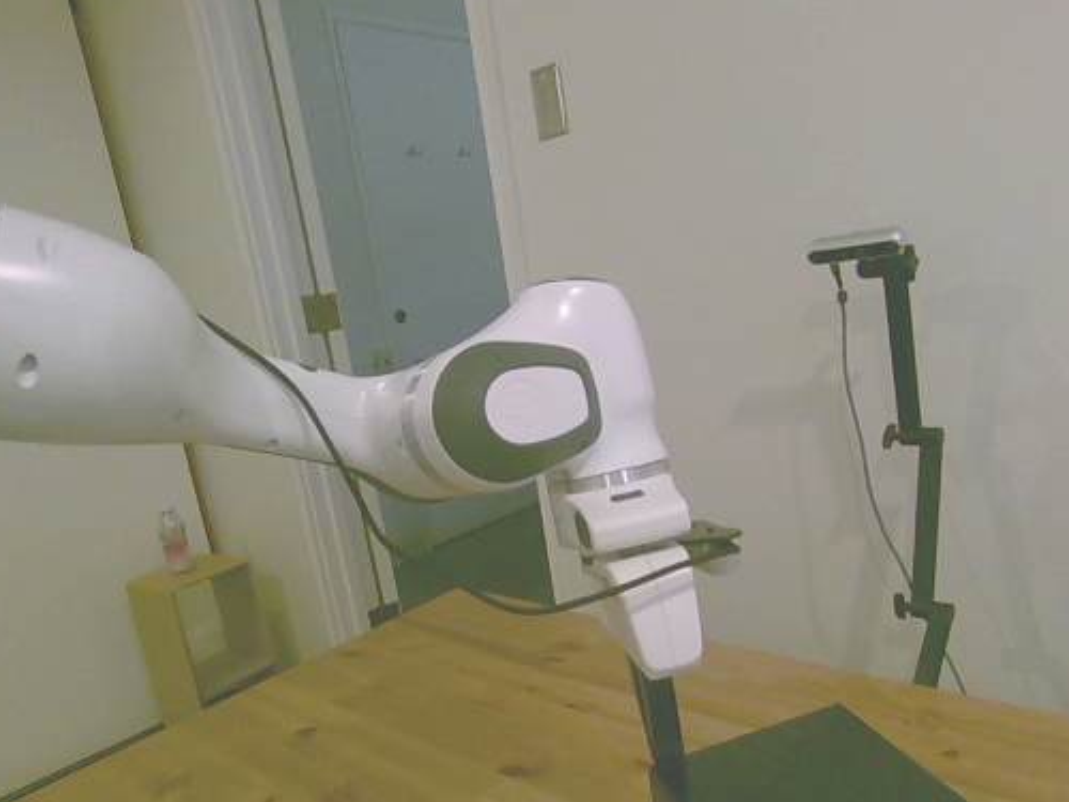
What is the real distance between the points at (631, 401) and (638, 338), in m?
0.045
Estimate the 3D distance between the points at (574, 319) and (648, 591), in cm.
17.9
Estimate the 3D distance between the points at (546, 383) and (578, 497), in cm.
8.7
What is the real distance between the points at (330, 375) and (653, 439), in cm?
22.0
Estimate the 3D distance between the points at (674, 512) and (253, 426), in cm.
26.6
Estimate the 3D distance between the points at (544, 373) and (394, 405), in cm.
10.7
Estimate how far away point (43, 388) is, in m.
0.369
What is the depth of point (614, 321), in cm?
54.6
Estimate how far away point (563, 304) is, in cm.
53.5
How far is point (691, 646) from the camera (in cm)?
49.8
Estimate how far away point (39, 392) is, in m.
0.369
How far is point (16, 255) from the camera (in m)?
0.359
